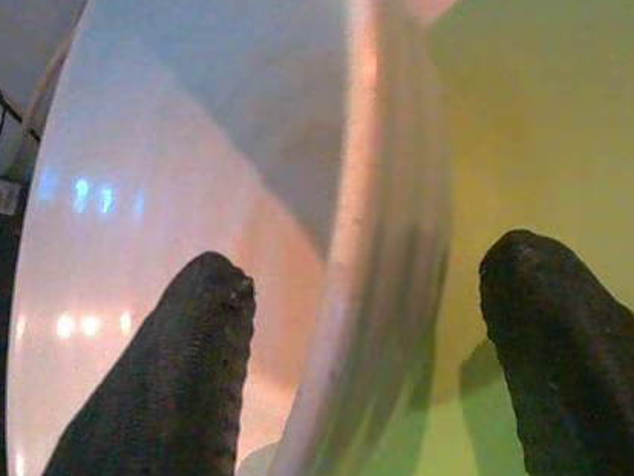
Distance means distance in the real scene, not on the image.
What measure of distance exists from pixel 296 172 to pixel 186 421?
0.12 m

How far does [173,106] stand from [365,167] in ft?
0.42

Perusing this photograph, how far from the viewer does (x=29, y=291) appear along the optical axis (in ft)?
0.63

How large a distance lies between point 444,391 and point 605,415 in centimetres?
5.2

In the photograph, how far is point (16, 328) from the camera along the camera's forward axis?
189 millimetres

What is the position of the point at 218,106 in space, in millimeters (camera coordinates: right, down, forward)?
(-30, -39, 184)

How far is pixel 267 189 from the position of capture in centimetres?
18.6

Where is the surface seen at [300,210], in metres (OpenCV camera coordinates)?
(-0.005, -0.008, 0.177)

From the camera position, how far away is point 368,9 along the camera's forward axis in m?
0.07

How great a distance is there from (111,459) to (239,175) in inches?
5.26

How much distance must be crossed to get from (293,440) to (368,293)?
20 millimetres

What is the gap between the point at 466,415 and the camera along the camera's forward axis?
113 millimetres

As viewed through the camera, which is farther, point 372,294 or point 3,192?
point 3,192

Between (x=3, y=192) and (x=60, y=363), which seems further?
(x=3, y=192)

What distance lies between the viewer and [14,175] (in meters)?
0.58

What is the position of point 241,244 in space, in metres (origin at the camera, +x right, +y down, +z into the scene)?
(-0.023, 0.002, 0.187)

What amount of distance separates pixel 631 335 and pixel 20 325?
17.5cm

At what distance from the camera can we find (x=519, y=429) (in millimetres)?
88

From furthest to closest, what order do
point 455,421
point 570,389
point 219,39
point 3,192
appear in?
point 3,192
point 219,39
point 455,421
point 570,389

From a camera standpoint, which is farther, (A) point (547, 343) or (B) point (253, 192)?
(B) point (253, 192)

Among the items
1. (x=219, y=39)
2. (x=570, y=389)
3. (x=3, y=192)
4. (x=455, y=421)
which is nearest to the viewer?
(x=570, y=389)

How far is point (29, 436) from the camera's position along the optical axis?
0.579 feet

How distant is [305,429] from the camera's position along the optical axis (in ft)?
0.24
